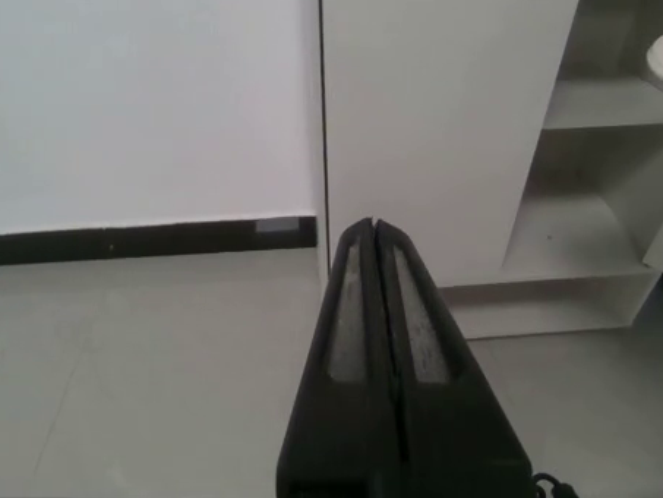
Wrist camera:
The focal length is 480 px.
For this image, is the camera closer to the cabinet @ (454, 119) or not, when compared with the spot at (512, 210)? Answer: Yep.
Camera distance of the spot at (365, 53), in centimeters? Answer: 50.3
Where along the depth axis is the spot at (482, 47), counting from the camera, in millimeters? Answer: 513
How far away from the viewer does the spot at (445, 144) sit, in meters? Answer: 0.583
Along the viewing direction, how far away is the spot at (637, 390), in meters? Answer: 0.786
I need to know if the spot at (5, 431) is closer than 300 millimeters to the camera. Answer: Nope.
